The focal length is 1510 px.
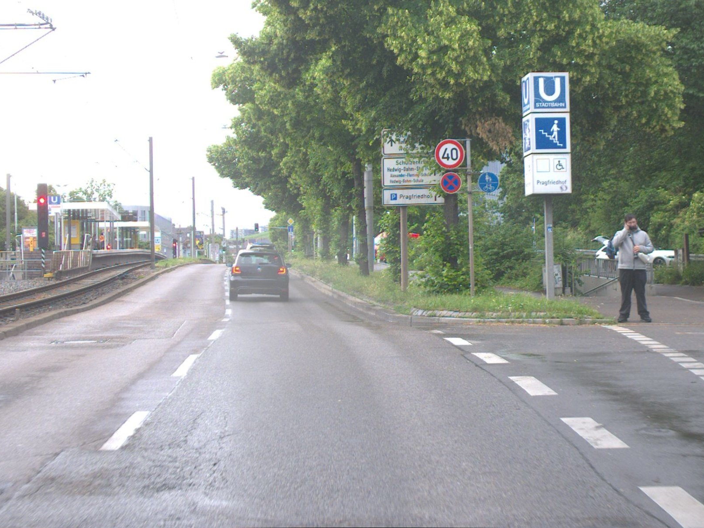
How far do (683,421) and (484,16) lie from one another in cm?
1961

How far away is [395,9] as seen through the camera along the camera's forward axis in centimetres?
3292

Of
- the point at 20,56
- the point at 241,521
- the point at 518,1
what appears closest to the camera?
the point at 241,521

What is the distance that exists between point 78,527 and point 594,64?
24.0 meters

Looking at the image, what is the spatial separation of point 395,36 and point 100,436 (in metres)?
21.1

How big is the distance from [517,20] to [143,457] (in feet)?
71.2

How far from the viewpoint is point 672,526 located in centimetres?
782

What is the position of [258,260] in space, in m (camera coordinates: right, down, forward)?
(-2.54, -0.10, 41.01)

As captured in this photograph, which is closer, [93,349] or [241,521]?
[241,521]

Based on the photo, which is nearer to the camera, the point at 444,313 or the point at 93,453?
the point at 93,453

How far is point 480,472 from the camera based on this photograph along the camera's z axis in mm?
9674

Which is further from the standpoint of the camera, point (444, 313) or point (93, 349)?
point (444, 313)

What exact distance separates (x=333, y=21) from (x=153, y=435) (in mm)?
21541

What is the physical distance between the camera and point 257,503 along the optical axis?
859 centimetres

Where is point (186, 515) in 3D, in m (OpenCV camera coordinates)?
(-0.89, 1.35, 8.16)

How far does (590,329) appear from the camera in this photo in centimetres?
2293

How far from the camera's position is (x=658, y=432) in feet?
37.9

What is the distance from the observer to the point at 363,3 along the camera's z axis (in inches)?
1284

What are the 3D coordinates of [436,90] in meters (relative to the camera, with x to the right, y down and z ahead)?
(1.71, -3.50, 30.61)

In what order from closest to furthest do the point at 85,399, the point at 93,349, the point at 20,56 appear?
the point at 85,399 < the point at 93,349 < the point at 20,56

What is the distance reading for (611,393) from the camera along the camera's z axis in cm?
1364

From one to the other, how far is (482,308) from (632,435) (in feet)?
50.7

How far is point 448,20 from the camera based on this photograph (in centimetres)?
2960
